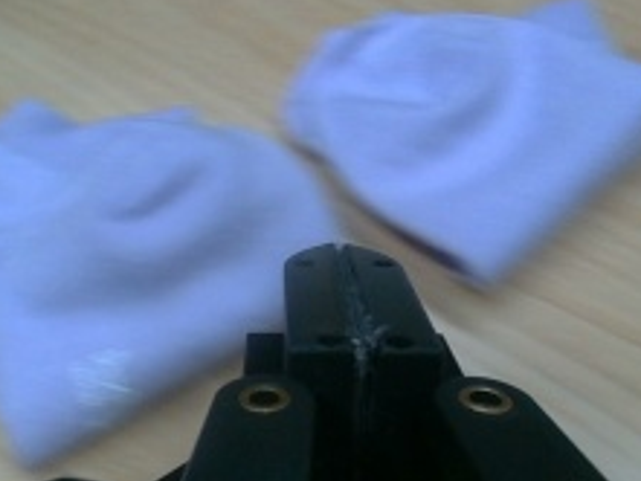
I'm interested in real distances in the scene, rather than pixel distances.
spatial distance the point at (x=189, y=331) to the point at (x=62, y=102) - 10.0 cm
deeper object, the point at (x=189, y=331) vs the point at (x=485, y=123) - the point at (x=485, y=123)
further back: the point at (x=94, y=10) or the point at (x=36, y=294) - the point at (x=94, y=10)
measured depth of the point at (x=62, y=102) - 20.2 cm
